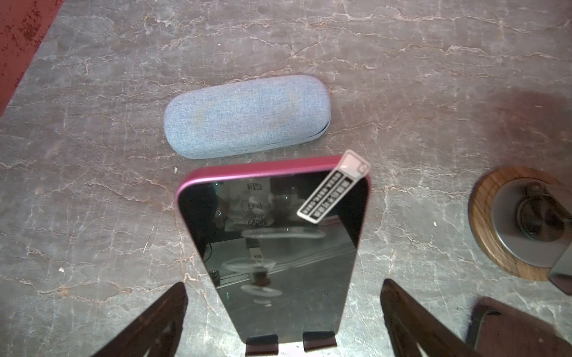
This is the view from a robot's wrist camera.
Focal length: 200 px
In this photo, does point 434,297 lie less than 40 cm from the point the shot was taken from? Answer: Yes.
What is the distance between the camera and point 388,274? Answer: 18.3 cm.
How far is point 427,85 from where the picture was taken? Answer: 21.7 cm.
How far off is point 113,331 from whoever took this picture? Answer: 18.8 cm.
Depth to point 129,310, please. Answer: 19.1 cm.
